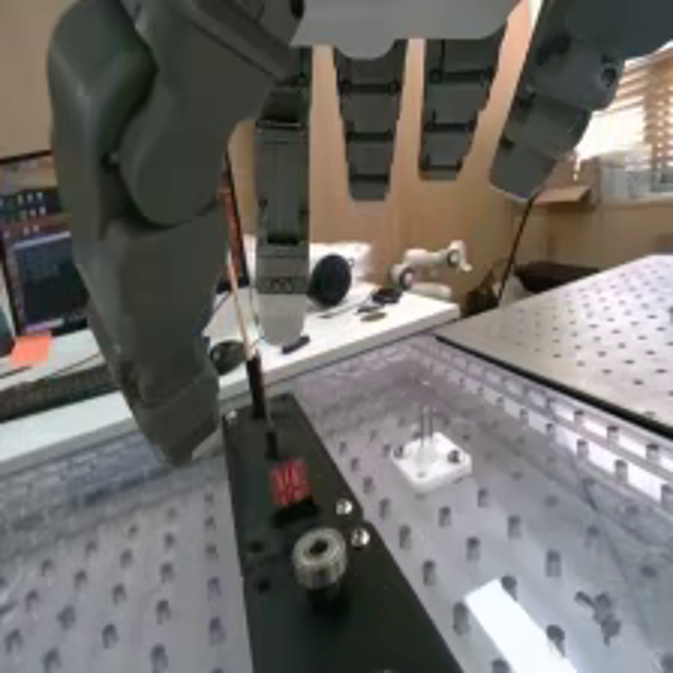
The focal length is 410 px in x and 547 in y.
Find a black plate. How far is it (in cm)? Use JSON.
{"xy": [283, 614], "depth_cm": 17.4}
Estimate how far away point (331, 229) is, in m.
2.565
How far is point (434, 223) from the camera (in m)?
2.950
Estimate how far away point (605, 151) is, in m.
2.517
